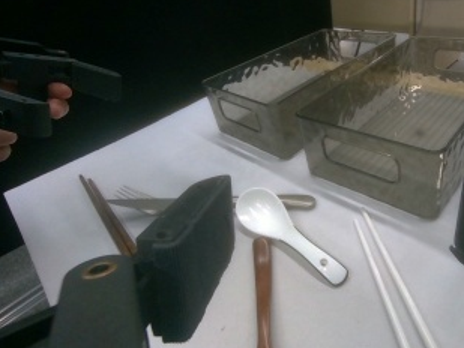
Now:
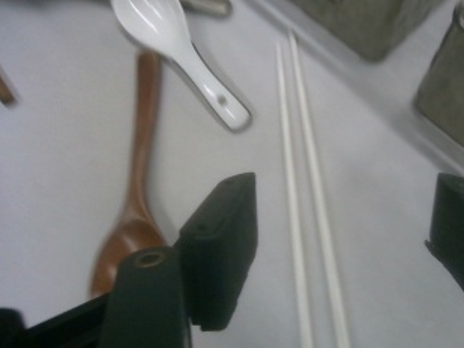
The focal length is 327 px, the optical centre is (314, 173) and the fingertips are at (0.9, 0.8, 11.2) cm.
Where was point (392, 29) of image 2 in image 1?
[440, 194]
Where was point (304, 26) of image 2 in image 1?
[370, 205]
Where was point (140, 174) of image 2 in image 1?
[266, 328]
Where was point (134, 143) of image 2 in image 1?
[256, 304]
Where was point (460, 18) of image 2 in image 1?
out of view
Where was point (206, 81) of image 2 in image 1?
[309, 251]
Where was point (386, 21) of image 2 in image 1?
[434, 189]
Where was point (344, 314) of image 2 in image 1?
out of view
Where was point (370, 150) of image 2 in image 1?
[453, 285]
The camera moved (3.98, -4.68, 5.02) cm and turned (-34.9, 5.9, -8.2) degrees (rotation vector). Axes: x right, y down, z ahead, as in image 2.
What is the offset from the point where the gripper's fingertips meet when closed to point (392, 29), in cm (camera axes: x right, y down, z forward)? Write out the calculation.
In image 1: (440, 194)
Lens distortion: small
With the camera's turn undone = (440, 194) rotated by (34.9, -5.9, 8.2) degrees = (428, -2)
Parallax in x = 428 - 392 = 36 px
Pixels from centre = 428 - 314 = 114 px
Depth = (focal length × move right - pixels from centre × move ahead) / parallax = (327 × 3.98 - 114 × 5.02) / 36 = (1301.46 - 572.28) / 36 = 729.18 / 36 = 20.3 cm
Right of the camera = (x - centre x) × depth / focal length = (392 - 314) × 20.3 / 327 = 4.8 cm
Down from the camera = (y - centre y) × depth / focal length = (29 - 173) × 20.3 / 327 = -8.9 cm
Offset = (right, down, depth) - fingertips = (4.8, -8.9, 20.3) - (0.9, 0.8, 11.2) = (3.9, -9.7, 9.1) cm
Would closing now pinch that exact spot? no
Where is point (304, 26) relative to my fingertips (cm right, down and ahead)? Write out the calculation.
In image 1: (370, 205)
Lens distortion: small
With the camera's turn undone = (370, 205) rotated by (34.9, -5.9, 8.2) degrees = (350, -2)
Parallax in x = 350 - 304 = 46 px
Pixels from centre = 350 - 314 = 36 px
Depth = (focal length × move right - pixels from centre × move ahead) / parallax = (327 × 3.98 - 36 × 5.02) / 46 = (1301.46 - 180.72) / 46 = 1120.74 / 46 = 24.4 cm
Right of the camera = (x - centre x) × depth / focal length = (304 - 314) × 24.4 / 327 = -0.7 cm
Down from the camera = (y - centre y) × depth / focal length = (26 - 173) × 24.4 / 327 = -11.0 cm
Offset = (right, down, depth) - fingertips = (-0.7, -11.0, 24.4) - (0.9, 0.8, 11.2) = (-1.6, -11.8, 13.2) cm
Would closing now pinch that exact spot? no
